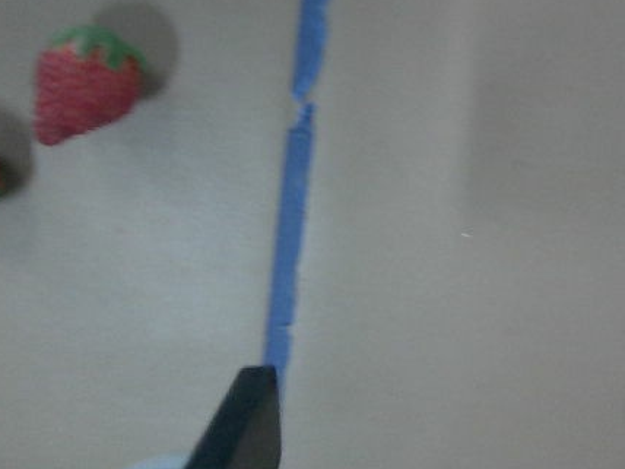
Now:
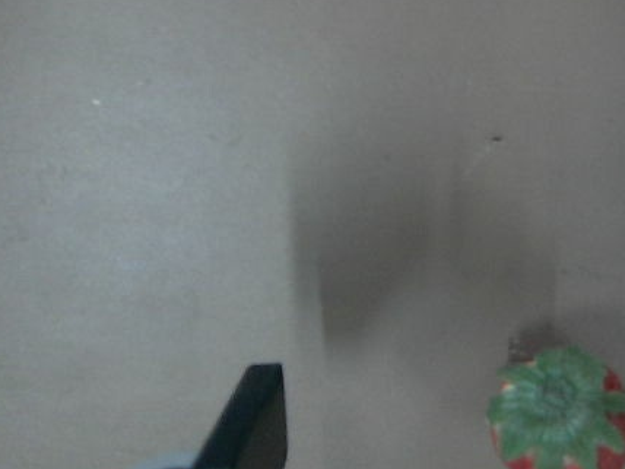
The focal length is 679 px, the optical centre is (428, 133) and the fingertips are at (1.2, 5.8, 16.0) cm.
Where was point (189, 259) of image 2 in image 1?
[564, 356]
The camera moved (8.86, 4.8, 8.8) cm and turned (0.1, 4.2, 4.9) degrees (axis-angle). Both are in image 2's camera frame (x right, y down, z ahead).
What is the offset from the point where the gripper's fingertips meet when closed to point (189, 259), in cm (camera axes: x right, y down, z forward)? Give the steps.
In image 1: (564, 356)
Lens distortion: small
With the camera's turn undone = (564, 356) rotated by (-0.1, -4.2, -4.9) degrees = (531, 344)
Parallax in x = 531 - 189 = 342 px
Pixels from centre = 531 - 428 = 103 px
Depth = (focal length · move right - pixels from centre · move ahead) / parallax = (679 · 8.86 - 103 · 8.8) / 342 = (6015.94 - 906.4) / 342 = 5109.54 / 342 = 14.9 cm
Right of the camera = (x - centre x) · depth / focal length = (189 - 428) · 14.9 / 679 = -5.2 cm
Down from the camera = (y - centre y) · depth / focal length = (259 - 133) · 14.9 / 679 = 2.8 cm
Offset = (right, down, depth) - fingertips = (-5.2, 2.8, 14.9) - (1.2, 5.8, 16.0) = (-6.4, -3.0, -1.1) cm
If I closed now, would that point be between the fingertips? no
